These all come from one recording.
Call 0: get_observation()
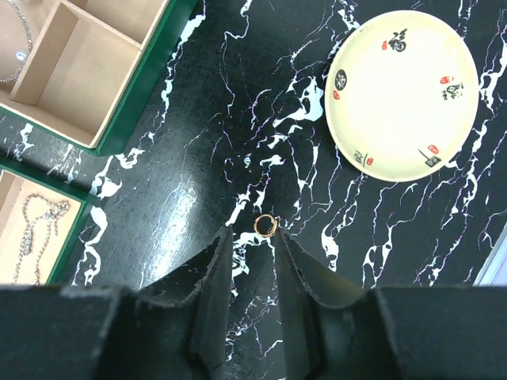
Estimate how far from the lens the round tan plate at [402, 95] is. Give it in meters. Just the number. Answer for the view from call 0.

0.295

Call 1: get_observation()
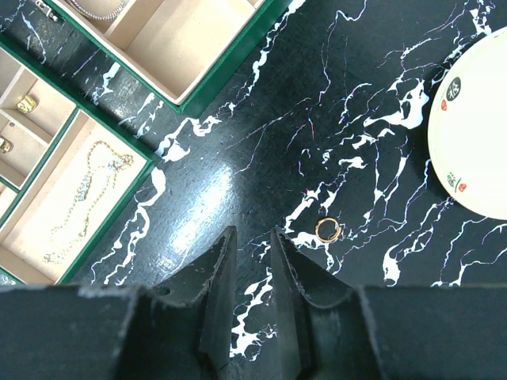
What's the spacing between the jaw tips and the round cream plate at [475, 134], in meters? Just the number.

0.222

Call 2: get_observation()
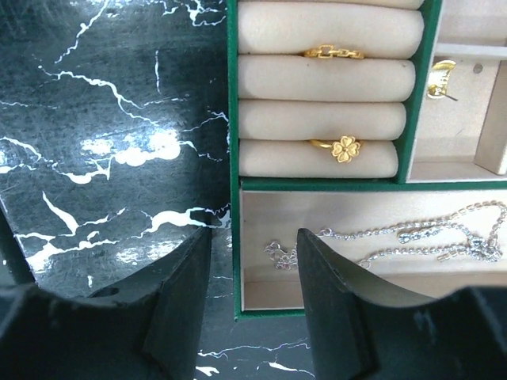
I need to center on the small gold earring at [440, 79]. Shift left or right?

right

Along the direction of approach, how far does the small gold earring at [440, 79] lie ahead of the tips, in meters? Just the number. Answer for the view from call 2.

0.033

